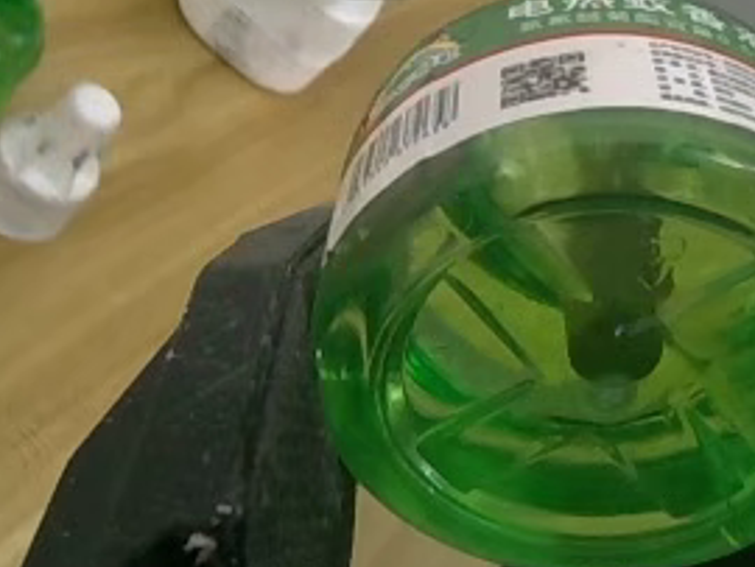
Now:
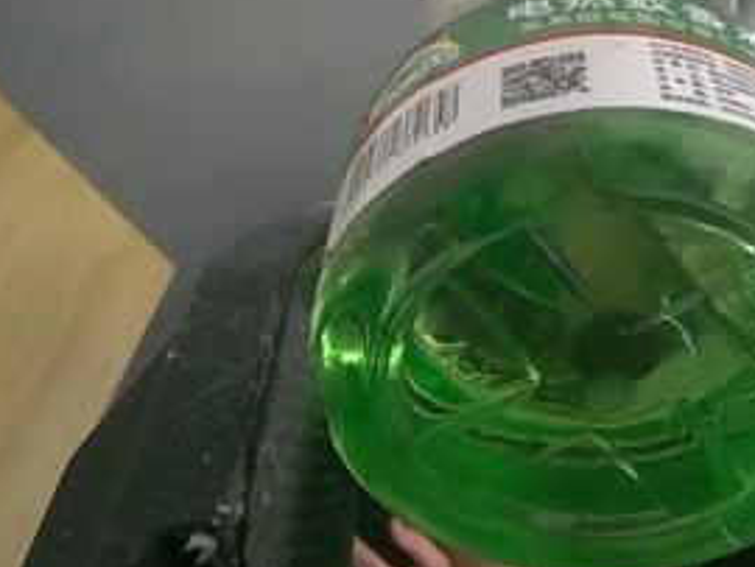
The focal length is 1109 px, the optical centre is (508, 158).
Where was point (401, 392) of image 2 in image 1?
moved
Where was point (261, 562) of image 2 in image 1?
on the gripper
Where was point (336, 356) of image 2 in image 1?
moved
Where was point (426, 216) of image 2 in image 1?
moved
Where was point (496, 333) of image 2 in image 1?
moved
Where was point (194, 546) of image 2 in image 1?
on the gripper
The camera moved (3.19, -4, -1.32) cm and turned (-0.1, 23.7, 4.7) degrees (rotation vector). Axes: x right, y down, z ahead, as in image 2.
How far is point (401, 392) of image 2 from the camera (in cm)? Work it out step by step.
In image 1: it moved, so can't triangulate
Depth ≈ 7.9 cm
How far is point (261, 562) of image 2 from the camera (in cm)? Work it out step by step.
In image 1: it moves with the camera, so can't triangulate
Depth ≈ 6.2 cm
